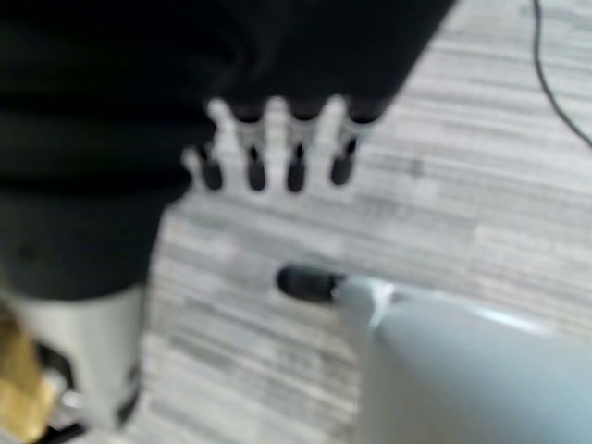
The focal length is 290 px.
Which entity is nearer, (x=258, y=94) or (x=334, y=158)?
(x=258, y=94)

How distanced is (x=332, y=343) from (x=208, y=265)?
0.286 meters

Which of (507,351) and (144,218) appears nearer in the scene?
(144,218)

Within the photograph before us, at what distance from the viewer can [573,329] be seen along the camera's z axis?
17.14 inches

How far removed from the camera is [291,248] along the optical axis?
564 millimetres

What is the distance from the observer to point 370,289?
0.840 feet

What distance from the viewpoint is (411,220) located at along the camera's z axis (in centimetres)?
51.8

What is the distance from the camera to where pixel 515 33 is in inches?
20.71

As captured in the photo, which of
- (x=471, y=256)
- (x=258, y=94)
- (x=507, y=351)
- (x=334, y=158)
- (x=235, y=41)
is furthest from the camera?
(x=471, y=256)

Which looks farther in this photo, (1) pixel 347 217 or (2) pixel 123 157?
(1) pixel 347 217

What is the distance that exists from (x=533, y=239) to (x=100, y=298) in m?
0.601

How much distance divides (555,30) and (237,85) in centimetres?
73.6

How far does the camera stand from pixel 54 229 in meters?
0.069

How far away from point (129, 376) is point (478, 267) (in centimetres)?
52.9

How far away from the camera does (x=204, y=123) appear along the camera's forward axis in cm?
7.1

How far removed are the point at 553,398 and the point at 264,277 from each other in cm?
49.2

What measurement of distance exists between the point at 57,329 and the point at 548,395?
15.8 cm

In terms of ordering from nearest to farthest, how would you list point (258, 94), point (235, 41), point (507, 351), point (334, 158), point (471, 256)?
point (235, 41) → point (258, 94) → point (507, 351) → point (334, 158) → point (471, 256)

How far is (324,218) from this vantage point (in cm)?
55.7

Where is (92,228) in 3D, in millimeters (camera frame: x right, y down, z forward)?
(-46, -2, 72)

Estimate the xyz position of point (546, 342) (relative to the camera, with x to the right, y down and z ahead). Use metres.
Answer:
(0.116, 0.047, 0.128)

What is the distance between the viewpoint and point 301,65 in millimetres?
77

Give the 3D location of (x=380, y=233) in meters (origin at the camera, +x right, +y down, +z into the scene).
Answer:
(0.178, -0.005, 0.527)
